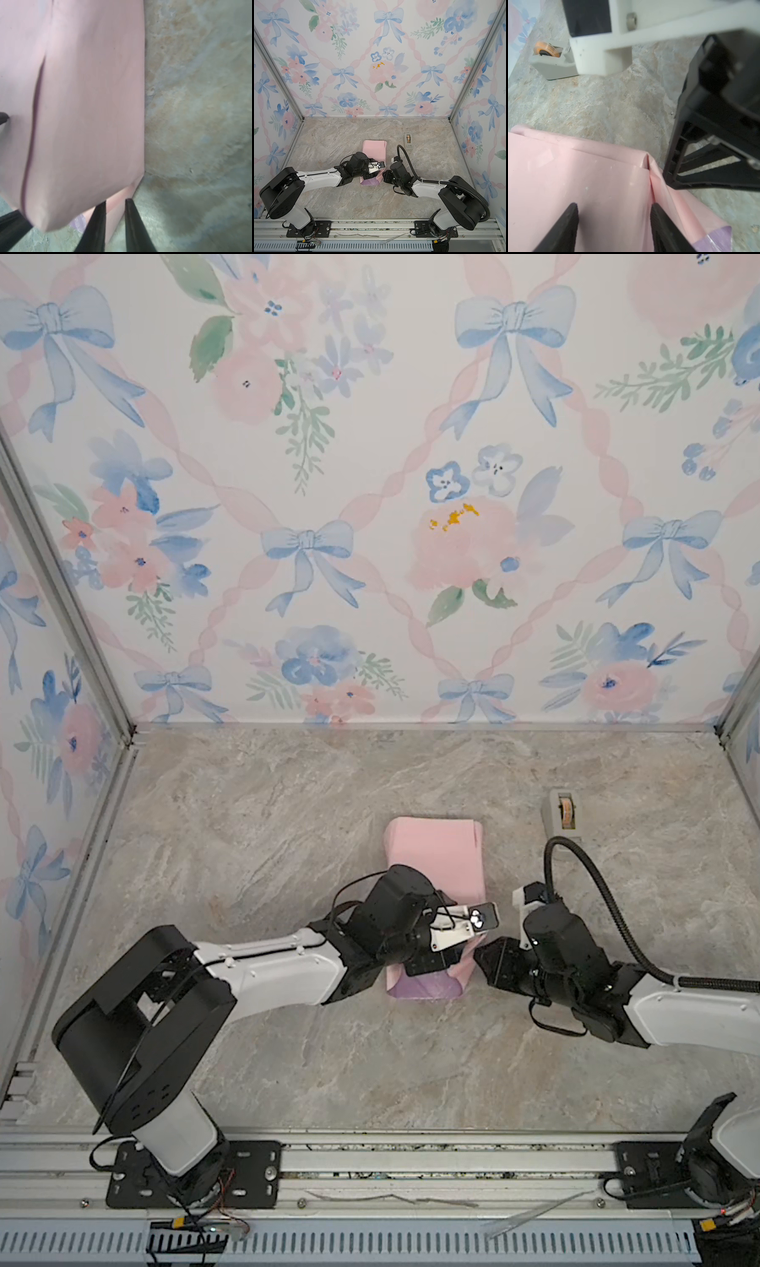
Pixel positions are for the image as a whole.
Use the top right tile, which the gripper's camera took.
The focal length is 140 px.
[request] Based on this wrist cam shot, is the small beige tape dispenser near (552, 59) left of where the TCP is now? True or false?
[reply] True
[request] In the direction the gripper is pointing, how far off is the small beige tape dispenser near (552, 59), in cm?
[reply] 24.4 cm forward.
